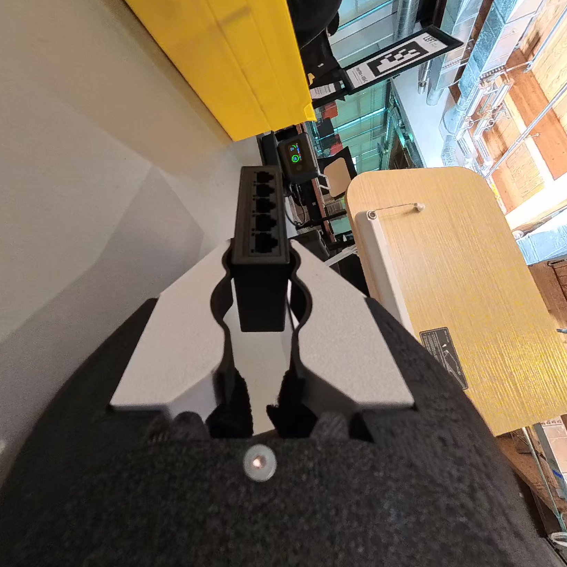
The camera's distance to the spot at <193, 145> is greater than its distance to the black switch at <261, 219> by 3.8 inches.
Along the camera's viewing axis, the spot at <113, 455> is 2.1 inches out.
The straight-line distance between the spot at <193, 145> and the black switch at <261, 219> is 5.7 inches.
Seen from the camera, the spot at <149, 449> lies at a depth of 2.0 inches.
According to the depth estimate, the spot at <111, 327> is 4.3 inches from the camera.
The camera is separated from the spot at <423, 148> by 196.2 inches.
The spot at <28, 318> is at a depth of 3.2 inches.
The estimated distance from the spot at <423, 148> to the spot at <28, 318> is 236.8 inches.
